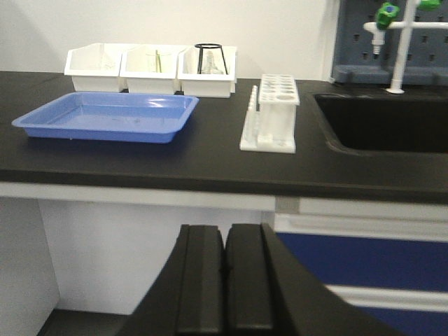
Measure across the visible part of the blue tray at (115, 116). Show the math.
True size ~ 33.1 cm
Edges: (30, 112), (186, 120)
Apparent size = sqrt((186 - 30)**2 + (120 - 112)**2) = 156 px
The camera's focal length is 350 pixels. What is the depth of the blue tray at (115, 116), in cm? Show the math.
Depth = focal length * true size / apparent size = 350 * 33.1 / 156 = 74.3 cm
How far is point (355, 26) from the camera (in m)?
1.09
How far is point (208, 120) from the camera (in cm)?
78.8
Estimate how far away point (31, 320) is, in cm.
104.6
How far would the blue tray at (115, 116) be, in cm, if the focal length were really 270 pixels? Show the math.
Depth = focal length * true size / apparent size = 270 * 33.1 / 156 = 57.3 cm
